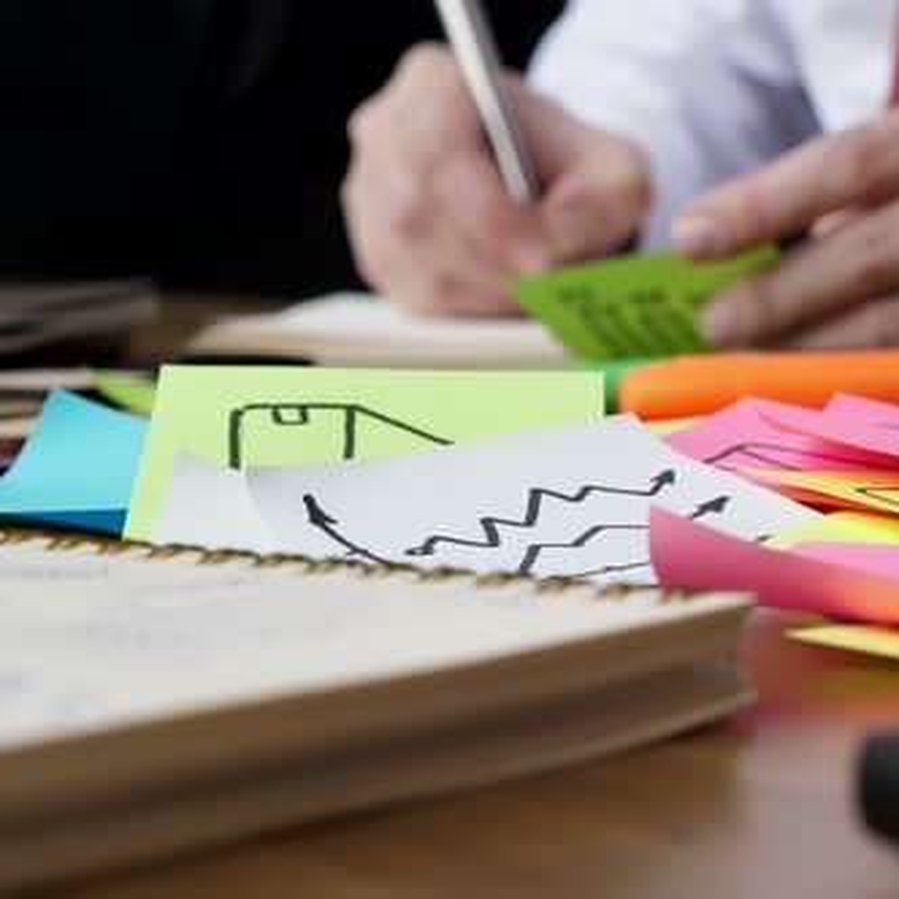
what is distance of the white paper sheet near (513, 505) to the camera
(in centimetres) 40 cm
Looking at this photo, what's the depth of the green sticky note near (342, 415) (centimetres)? 44 cm
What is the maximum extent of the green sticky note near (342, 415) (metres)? 0.07 m
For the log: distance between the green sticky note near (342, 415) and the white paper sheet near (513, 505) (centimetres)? 6 cm
